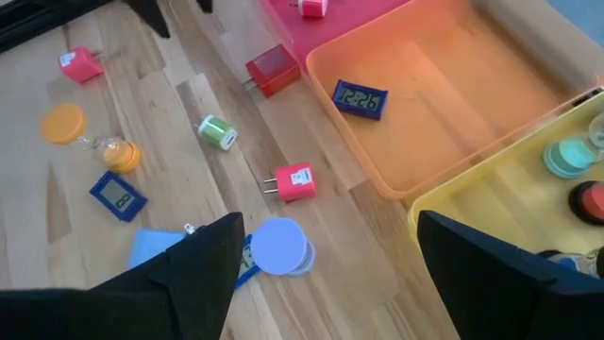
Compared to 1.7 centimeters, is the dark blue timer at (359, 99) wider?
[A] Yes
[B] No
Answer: A
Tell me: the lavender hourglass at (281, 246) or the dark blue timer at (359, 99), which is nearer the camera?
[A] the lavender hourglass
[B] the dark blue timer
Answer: A
